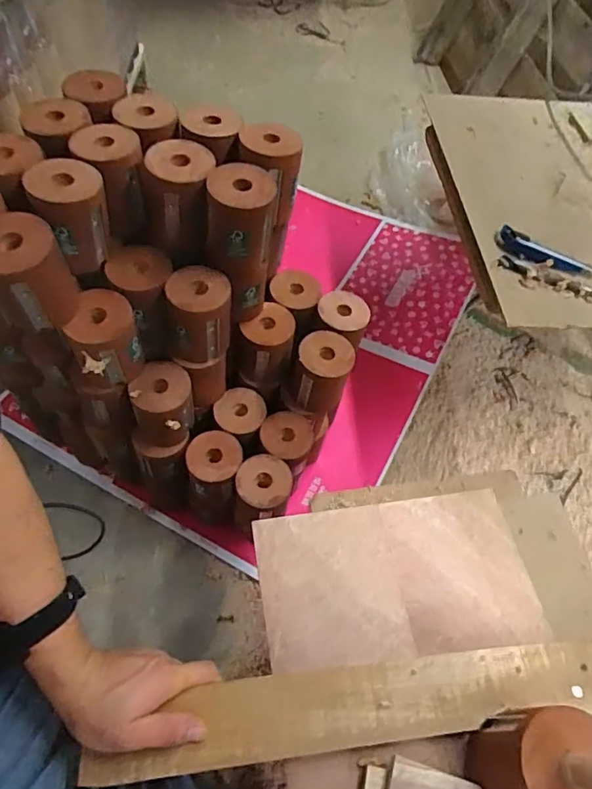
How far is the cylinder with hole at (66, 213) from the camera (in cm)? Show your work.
Edges: (34, 165), (99, 270)
Actual span ≈ 14.2 cm
Span in pixels = √((99 - 34)² + (270 - 165)²) = 123 px
Focal length ≈ 510 px
Depth = focal length × actual span / span in pixels = 510 × 14.2 / 123 = 58.9 cm
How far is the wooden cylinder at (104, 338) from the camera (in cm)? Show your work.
Edges: (103, 289), (103, 387)
Actual span ≈ 12.0 cm
Span in pixels = 387 - 289 = 98 px
Depth = focal length × actual span / span in pixels = 510 × 12.0 / 98 = 62.4 cm
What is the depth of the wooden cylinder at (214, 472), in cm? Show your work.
Edges: (220, 430), (204, 522)
Actual span ≈ 14.6 cm
Span in pixels = √((220 - 204)² + (522 - 430)²) = 93 px
Depth = focal length × actual span / span in pixels = 510 × 14.6 / 93 = 80.1 cm
